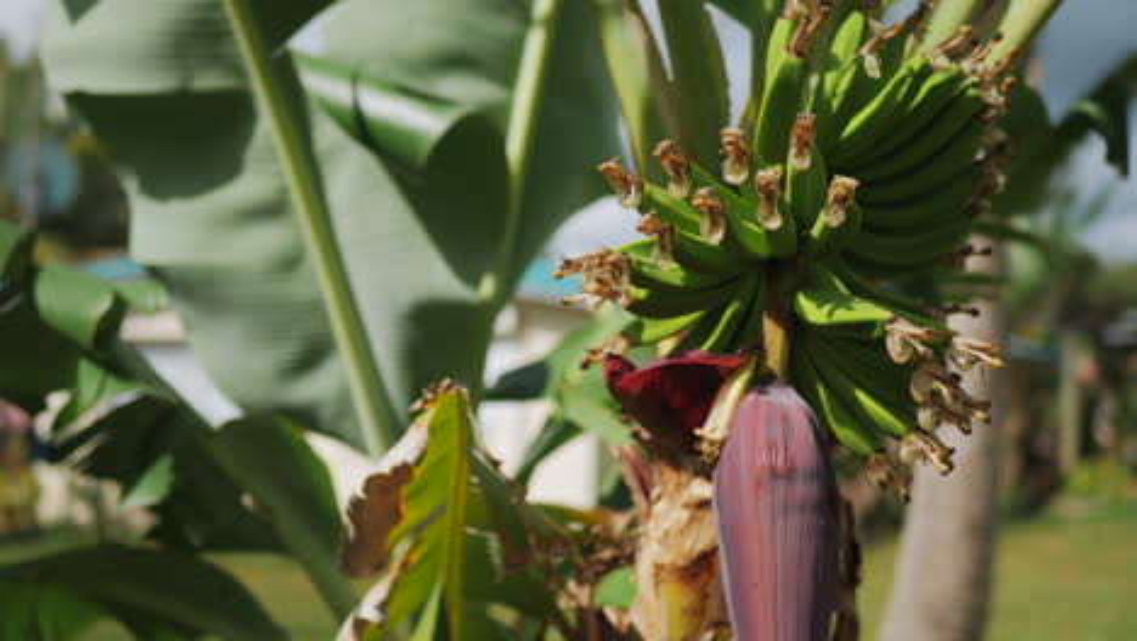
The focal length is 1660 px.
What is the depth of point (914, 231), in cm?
135.1
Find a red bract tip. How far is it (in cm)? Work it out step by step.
Position in the image: (671, 387)
Opposite edges: (613, 396), (744, 362)
Span in pixels = √((744 - 613)² + (396 - 362)²) = 135 px
True span ≈ 9.9 cm
Depth = focal length × true span / span in pixels = 1660 × 9.9 / 135 = 121.7 cm
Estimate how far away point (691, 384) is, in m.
1.210
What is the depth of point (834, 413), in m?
1.245
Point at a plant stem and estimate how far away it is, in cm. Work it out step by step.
Position in the image: (776, 326)
Opposite edges: (773, 270), (778, 377)
Span in pixels = √((778 - 773)² + (377 - 270)²) = 107 px
True span ≈ 7.8 cm
Depth = focal length × true span / span in pixels = 1660 × 7.8 / 107 = 121.0 cm
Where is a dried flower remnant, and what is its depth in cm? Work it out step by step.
Position in the image: (725, 411)
Opposite edges: (703, 457), (751, 358)
Span in pixels = √((751 - 703)² + (457 - 358)²) = 110 px
True span ≈ 7.8 cm
Depth = focal length × true span / span in pixels = 1660 × 7.8 / 110 = 117.7 cm
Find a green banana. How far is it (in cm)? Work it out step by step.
Position in the image: (851, 302)
Opposite edges: (800, 290), (946, 328)
Span in pixels = √((946 - 800)² + (328 - 290)²) = 151 px
True span ≈ 10.8 cm
Depth = focal length × true span / span in pixels = 1660 × 10.8 / 151 = 118.7 cm
